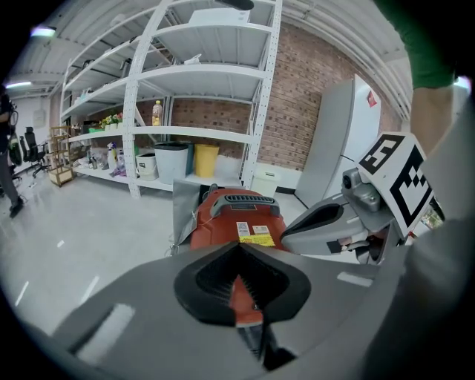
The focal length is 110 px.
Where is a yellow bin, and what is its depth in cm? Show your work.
Location: (205, 154)
Edge pixels: (206, 145), (206, 177)
Size in the image = 177 - 145 = 32 px
True size ≈ 28.9 cm
Depth = focal length × true size / size in the image = 110 × 28.9 / 32 = 99.3 cm
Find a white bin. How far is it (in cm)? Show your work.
Location: (266, 181)
Edge pixels: (253, 180), (278, 186)
Size in the image = √((278 - 253)² + (186 - 180)²) = 26 px
True size ≈ 18.3 cm
Depth = focal length × true size / size in the image = 110 × 18.3 / 26 = 77.4 cm
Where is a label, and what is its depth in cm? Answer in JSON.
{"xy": [260, 230], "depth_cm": 19.6}
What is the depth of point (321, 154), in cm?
103.2
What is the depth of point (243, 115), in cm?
115.2
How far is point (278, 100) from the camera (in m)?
1.067
